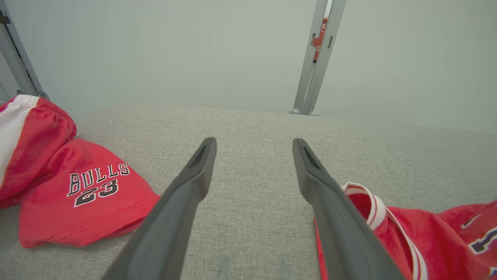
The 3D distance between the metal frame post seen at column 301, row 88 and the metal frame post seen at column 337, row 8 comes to 25.1 cm.
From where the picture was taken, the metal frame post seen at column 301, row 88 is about 67.3 cm away.
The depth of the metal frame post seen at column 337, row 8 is 53.5 cm.
